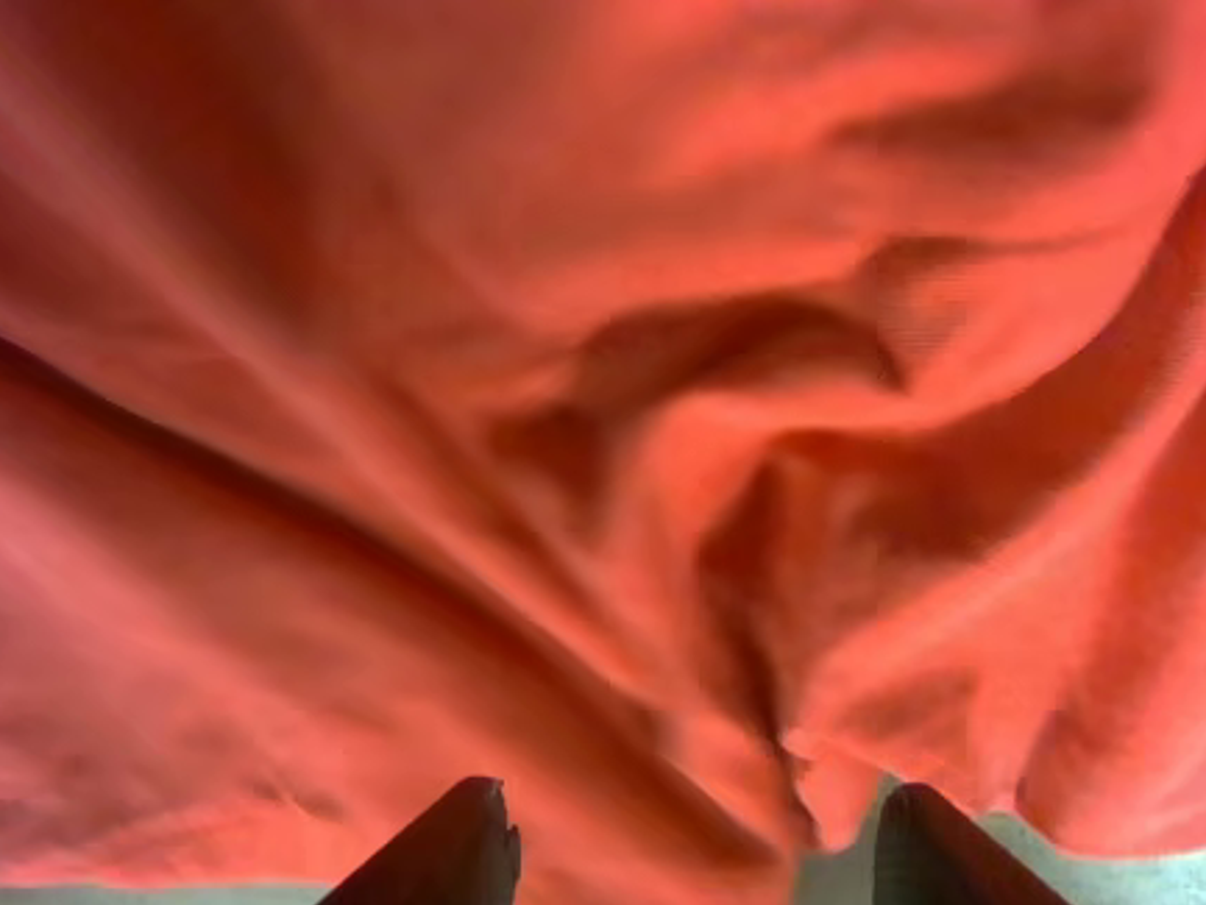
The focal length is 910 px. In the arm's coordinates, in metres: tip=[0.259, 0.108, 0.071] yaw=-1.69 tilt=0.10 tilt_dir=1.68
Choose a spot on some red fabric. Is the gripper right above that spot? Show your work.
Red fabric: at (678, 410)
Where the gripper would land: (737, 495)
Error right in the image ~ -0.010 m
Error up in the image ~ 0.018 m
Image right, in the arm's axes = (cos(yaw), sin(yaw)) = (cos(-1.69), sin(-1.69)) = (-0.119, -0.993)
Image up, in the arm's axes = (-sin(yaw), cos(yaw)) = (0.993, -0.119)
Move = error right * image right + error up * image up = -0.010 * (-0.119, -0.993) + 0.018 * (0.993, -0.119) = (0.019, 0.008) m
Goal = tip + move = (0.259, 0.108) + (0.019, 0.008) = (0.278, 0.116) m
Distance to move = sqrt(0.019**2 + 0.008**2) = 0.021 m
Lined up (within 0.02 m)? 0.021 >= 0.02, so no
